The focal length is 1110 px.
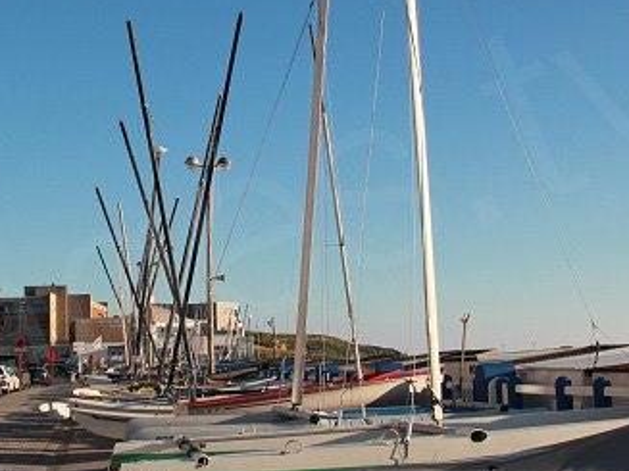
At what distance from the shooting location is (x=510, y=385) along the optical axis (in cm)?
1723

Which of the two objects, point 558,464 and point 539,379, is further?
point 539,379

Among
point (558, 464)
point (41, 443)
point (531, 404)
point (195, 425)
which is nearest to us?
point (558, 464)

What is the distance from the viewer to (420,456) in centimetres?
982

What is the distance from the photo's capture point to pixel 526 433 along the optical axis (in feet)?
34.6

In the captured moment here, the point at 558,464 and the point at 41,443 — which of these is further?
the point at 41,443

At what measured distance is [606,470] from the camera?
681 cm

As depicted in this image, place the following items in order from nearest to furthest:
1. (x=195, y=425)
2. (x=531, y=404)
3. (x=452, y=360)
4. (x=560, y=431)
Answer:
1. (x=560, y=431)
2. (x=195, y=425)
3. (x=531, y=404)
4. (x=452, y=360)

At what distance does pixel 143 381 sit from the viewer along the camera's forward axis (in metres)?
32.1

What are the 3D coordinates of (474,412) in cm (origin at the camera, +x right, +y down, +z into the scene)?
(208, 232, 1462)

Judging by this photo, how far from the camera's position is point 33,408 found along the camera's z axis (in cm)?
3647

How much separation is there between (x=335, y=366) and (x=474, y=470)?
2337 cm

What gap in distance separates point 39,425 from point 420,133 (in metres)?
17.4

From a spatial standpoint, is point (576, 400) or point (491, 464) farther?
point (576, 400)

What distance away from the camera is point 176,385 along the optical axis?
27.8 meters

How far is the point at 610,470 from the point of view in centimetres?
680

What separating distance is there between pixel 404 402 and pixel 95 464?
18.5 ft

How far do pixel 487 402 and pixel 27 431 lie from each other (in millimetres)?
12704

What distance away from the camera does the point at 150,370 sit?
3780cm

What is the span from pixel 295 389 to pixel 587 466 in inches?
317

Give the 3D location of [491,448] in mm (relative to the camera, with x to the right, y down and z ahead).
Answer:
(1620, 1961, 10244)

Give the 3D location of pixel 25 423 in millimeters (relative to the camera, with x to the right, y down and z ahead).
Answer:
(-7542, 4931, 28428)

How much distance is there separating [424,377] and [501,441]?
9.93 metres
